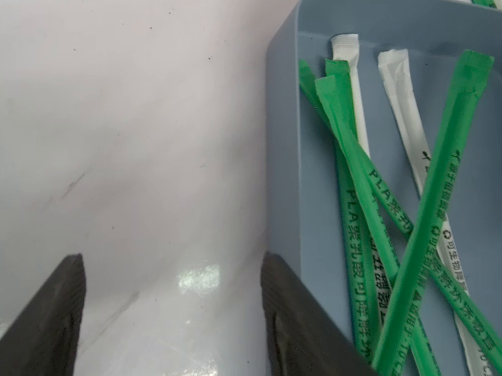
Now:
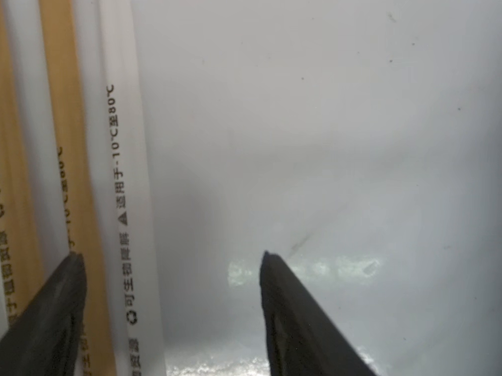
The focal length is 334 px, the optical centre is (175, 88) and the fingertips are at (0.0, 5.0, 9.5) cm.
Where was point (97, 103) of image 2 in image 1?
out of view
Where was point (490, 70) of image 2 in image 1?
[233, 26]
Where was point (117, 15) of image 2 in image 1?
out of view
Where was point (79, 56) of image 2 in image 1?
out of view
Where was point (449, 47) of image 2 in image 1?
[198, 13]
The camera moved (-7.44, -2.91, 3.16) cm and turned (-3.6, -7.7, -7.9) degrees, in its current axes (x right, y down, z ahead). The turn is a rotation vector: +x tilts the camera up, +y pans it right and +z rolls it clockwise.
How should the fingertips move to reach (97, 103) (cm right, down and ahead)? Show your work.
Match in image 1: out of view, so can't triangulate
Estimated depth ≈ 12.2 cm
Right of the camera = (x − centre x) × depth / focal length = (97 − 175) × 12.2 / 334 = -2.8 cm
Down from the camera = (y − centre y) × depth / focal length = (103 − 88) × 12.2 / 334 = 0.5 cm
From the fingertips = (right, down, depth) − fingertips = (-2.8, 0.5, 12.2) − (0.0, 5.0, 9.5) = (-2.8, -4.5, 2.7) cm
If I closed now, would that point be between the fingertips? no
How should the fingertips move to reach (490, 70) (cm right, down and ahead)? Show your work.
Match in image 1: (233, 26)
Lens distortion: small
With the camera's turn undone = (233, 26) rotated by (3.6, 7.7, 7.9) degrees = (292, 14)
Parallax in x = 292 − 490 = -198 px
Pixels from centre = 292 − 175 = 117 px
Depth = (focal length × move right − pixels from centre × move ahead) / parallax = (334 × (-7.44) − 117 × 3.16) / (-198) = (-2484.96 − 369.72) / (-198) = -2854.68 / (-198) = 14.4 cm
Right of the camera = (x − centre x) × depth / focal length = (490 − 175) × 14.4 / 334 = 13.6 cm
Down from the camera = (y − centre y) × depth / focal length = (70 − 88) × 14.4 / 334 = -0.8 cm
From the fingertips = (right, down, depth) − fingertips = (13.6, -0.8, 14.4) − (0.0, 5.0, 9.5) = (13.6, -5.8, 4.9) cm
If I closed now, would that point be between the fingertips? no
